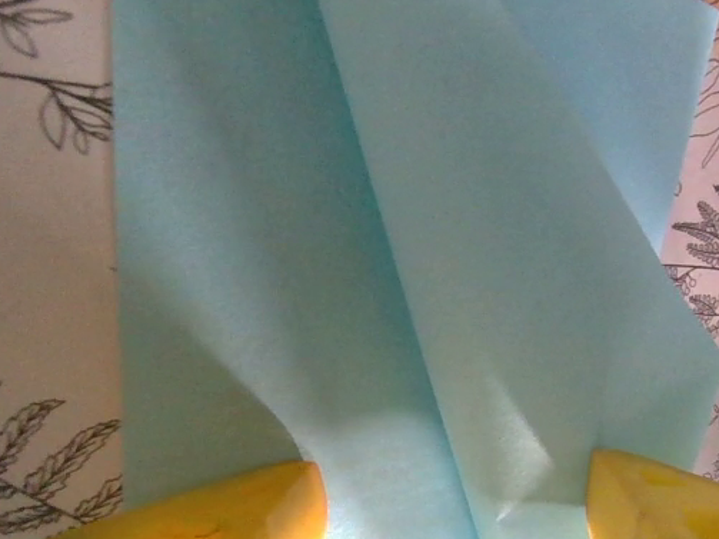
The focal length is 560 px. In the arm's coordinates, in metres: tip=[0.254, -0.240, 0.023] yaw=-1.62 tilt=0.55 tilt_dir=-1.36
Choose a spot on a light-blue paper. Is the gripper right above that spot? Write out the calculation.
Light-blue paper: at (456, 97)
Spot straight below the gripper: (425, 454)
Error right in the picture ≈ 0.004 m
Error up in the picture ≈ 0.061 m
Picture right, in the arm's axes = (cos(yaw), sin(yaw)) = (cos(-1.62), sin(-1.62)) = (-0.049, -0.999)
Picture up, in the arm's axes = (-sin(yaw), cos(yaw)) = (0.999, -0.049)
Move = error right × picture right + error up × picture up = 0.004 × (-0.049, -0.999) + 0.061 × (0.999, -0.049) = (0.061, -0.007) m
Target = tip + move = (0.254, -0.240) + (0.061, -0.007) = (0.315, -0.247) m
Length of the move = √(0.061² + (-0.007)²) = 0.061 m
Lined up (within 0.02 m)? 0.061 ≥ 0.02, so no
